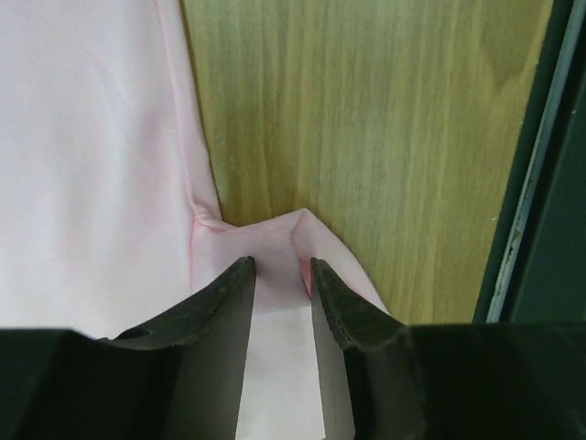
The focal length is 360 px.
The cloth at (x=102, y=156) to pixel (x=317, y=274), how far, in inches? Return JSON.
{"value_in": 4.4}
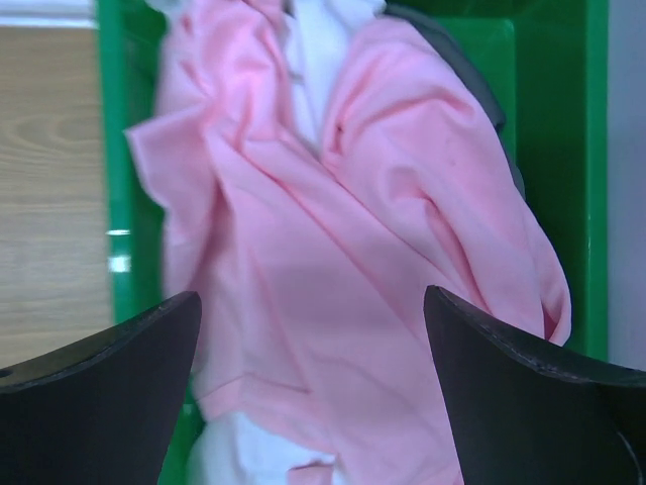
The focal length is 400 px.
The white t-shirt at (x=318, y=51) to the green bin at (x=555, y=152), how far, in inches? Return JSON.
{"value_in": 5.3}
